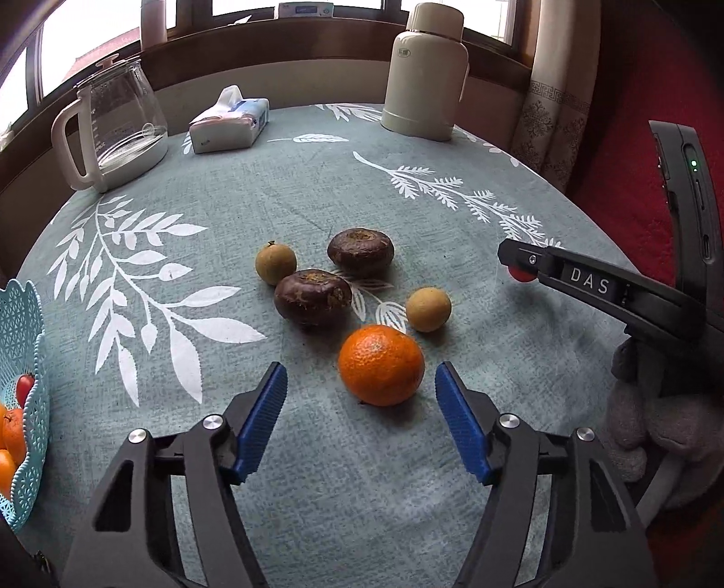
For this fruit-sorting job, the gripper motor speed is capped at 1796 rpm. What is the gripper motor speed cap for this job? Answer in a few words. 1796 rpm
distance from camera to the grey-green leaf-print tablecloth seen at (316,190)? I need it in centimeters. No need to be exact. 25
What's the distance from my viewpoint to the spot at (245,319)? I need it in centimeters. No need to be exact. 16
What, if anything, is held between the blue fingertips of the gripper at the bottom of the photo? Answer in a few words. Nothing is held
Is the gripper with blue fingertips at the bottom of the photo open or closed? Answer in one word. Open
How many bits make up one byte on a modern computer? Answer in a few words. Eight bits
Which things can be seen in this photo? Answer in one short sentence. There is an orange citrus fruit, two dark purple-brown fruits, two small tan fruits, a glass pitcher, a tissue pack, a cream flask, a blue basket and black grippers on or around a table.
